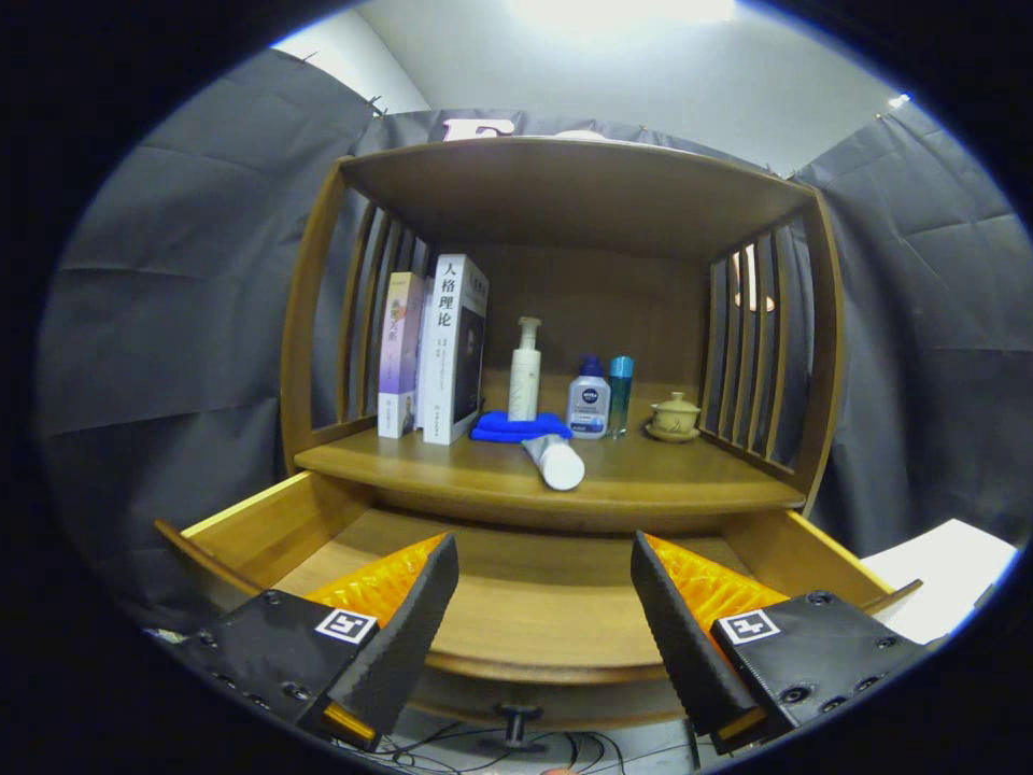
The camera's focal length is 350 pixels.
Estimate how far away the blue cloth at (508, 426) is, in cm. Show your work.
Real span ~ 12.8 cm
Edges: (475, 426), (568, 428)
Span in pixels = sqrt((568 - 475)**2 + (428 - 426)**2) = 93 px
Distance = focal length * real span / span in pixels = 350 * 12.8 / 93 = 48.2 cm
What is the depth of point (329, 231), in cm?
28.4
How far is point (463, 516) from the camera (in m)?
0.43
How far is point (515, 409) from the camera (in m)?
0.53
